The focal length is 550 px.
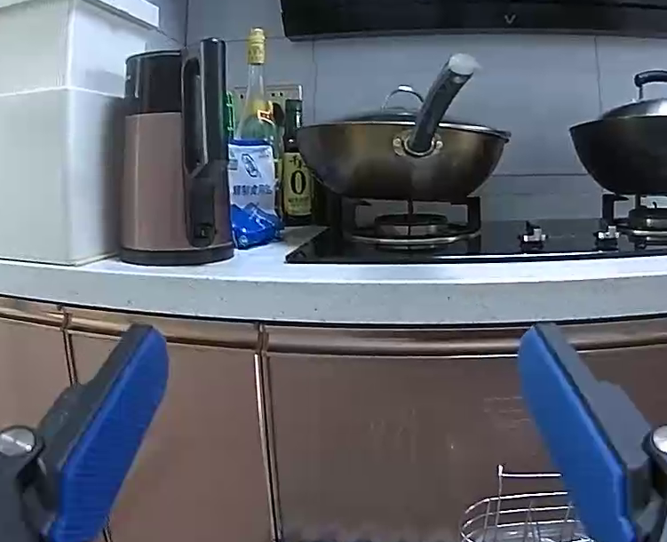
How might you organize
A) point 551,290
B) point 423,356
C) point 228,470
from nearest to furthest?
1. point 551,290
2. point 423,356
3. point 228,470

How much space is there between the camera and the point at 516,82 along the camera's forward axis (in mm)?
1013

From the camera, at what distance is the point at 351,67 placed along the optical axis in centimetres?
106.1

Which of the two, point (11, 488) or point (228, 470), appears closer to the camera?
point (11, 488)

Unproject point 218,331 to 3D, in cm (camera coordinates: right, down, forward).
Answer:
(-12.5, 6.8, 58.5)

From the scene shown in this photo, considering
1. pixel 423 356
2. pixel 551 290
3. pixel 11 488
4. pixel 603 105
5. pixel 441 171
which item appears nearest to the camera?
pixel 11 488

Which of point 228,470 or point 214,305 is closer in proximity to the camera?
point 214,305

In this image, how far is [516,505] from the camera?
0.574 m

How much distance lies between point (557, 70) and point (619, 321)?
68.5 centimetres

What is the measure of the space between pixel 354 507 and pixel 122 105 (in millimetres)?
585

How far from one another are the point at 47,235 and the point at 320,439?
0.401 meters

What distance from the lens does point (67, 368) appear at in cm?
63.5

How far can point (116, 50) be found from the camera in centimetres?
66.8

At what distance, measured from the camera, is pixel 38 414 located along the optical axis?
662 millimetres

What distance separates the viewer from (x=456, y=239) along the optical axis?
0.760 meters

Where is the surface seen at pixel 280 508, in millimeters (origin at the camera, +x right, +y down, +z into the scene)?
(-65, 292, 622)

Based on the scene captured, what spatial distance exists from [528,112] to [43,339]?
3.131 ft

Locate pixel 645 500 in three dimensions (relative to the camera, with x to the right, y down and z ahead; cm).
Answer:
(4.9, 3.9, 7.2)

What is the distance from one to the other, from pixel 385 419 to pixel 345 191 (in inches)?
13.83

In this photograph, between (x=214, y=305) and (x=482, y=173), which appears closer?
(x=214, y=305)

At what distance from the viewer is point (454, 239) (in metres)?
0.758

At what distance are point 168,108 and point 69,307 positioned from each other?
27.1 cm

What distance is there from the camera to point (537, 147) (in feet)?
3.389
